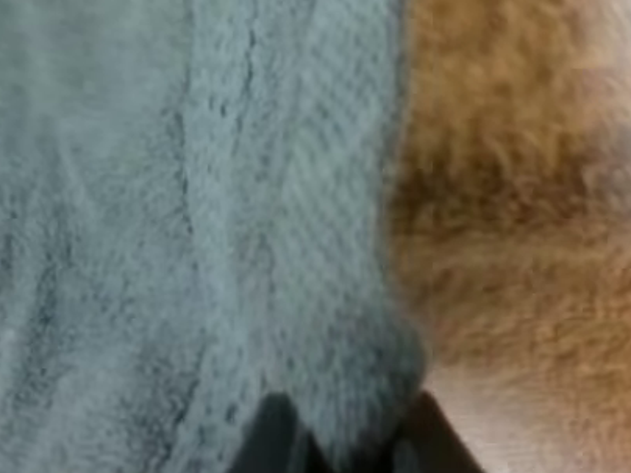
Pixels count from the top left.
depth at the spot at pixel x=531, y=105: 193 mm.
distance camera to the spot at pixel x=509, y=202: 188 mm.
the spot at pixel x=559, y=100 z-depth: 191 mm.
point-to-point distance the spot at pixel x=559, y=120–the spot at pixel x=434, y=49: 30 mm.
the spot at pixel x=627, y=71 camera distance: 185 mm.
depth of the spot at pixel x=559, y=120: 191 mm.
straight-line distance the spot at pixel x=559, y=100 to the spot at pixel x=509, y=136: 12 mm.
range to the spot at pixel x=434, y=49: 199 mm.
